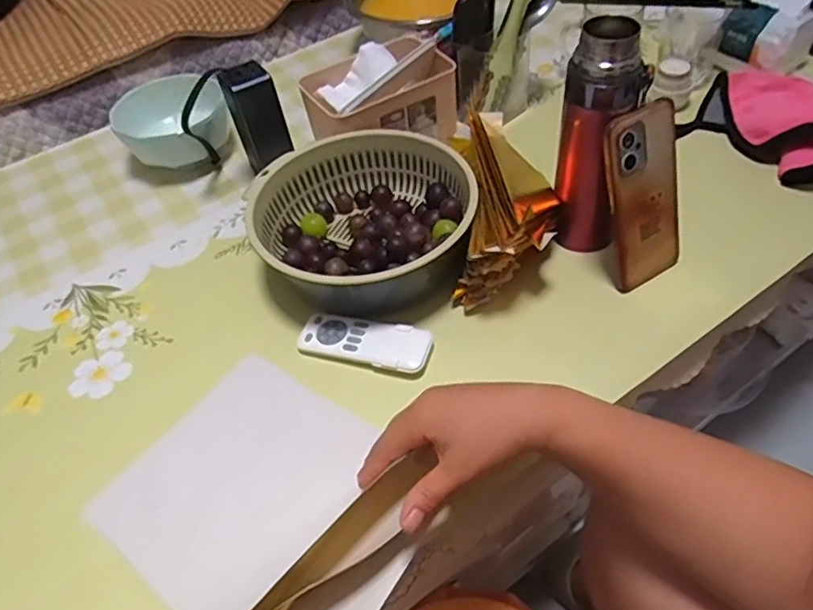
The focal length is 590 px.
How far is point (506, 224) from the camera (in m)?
0.539
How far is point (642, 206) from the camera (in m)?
0.525
